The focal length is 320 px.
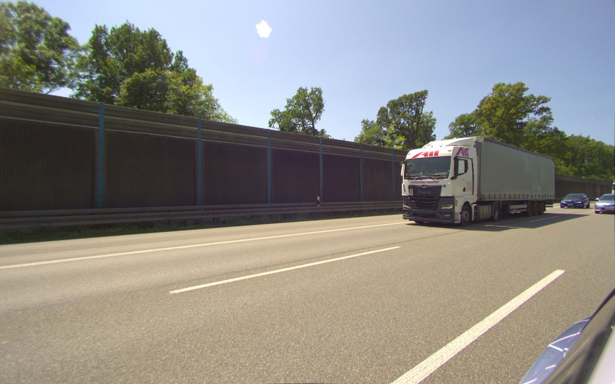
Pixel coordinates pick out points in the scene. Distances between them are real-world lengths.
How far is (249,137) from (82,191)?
7941 millimetres

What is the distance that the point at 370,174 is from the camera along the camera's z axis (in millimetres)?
23490

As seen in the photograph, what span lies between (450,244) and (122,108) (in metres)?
13.2

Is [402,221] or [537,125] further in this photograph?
[537,125]

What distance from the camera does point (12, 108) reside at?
10.9 m

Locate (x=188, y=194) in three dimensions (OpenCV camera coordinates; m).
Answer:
(-5.32, 0.26, 14.72)

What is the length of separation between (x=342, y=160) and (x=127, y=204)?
13288mm

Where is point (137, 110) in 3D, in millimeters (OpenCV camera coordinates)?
(-7050, -3201, 13502)

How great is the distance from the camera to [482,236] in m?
10.2

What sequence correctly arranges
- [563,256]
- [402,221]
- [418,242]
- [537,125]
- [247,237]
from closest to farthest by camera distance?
1. [563,256]
2. [418,242]
3. [247,237]
4. [402,221]
5. [537,125]

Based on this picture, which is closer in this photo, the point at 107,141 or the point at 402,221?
the point at 107,141

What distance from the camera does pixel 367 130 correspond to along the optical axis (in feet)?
253

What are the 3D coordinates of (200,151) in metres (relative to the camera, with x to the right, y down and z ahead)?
(-4.91, -1.69, 15.25)

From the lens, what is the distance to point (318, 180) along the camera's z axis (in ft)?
66.1

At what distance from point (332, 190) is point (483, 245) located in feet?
41.9

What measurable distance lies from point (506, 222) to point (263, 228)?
1148 cm

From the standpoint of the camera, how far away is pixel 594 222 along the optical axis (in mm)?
15063

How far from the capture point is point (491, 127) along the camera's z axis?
213 feet

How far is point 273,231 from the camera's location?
11693 millimetres

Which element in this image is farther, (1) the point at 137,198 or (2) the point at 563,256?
(1) the point at 137,198

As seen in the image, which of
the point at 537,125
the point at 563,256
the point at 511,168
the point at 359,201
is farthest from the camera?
the point at 537,125

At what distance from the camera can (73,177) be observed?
39.0 feet

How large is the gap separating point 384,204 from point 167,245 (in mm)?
16501
